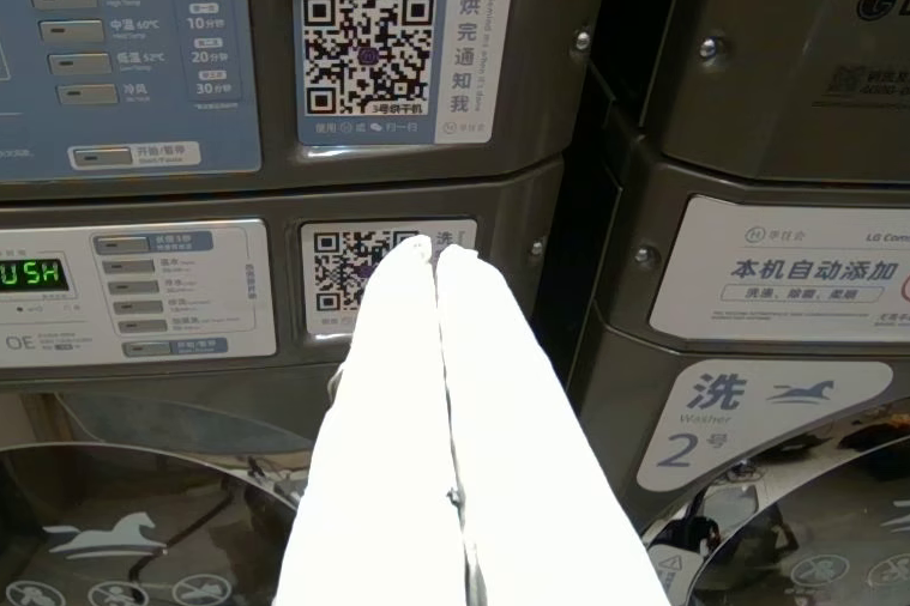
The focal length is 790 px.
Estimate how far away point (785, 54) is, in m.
0.39
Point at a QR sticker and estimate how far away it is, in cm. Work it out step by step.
Pixel: (368, 30)
Edges: (303, 54), (434, 54)
Apparent span = 434 − 303 = 131 px
Actual span ≈ 6.3 cm
Depth = focal length × actual span / apparent span = 790 × 6.3 / 131 = 38.0 cm
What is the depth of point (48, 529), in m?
0.65
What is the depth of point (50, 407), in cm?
52.9
